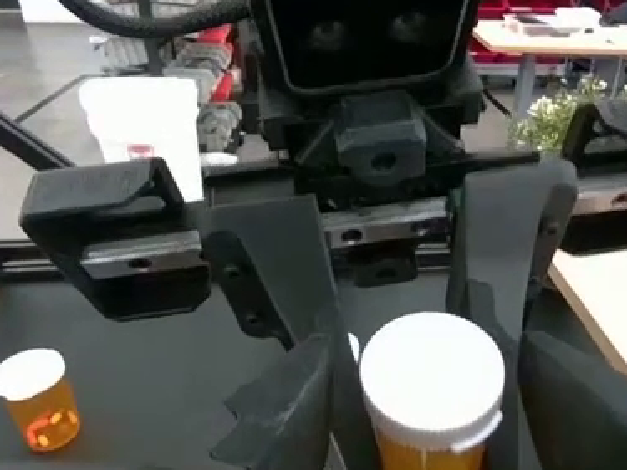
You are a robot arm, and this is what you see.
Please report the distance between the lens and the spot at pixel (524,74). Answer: Approx. 251.3cm.
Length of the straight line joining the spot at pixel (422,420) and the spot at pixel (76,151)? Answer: Approx. 317.9cm.
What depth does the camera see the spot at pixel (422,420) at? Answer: Approx. 8.9cm.
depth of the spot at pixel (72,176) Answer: Approx. 14.1cm.
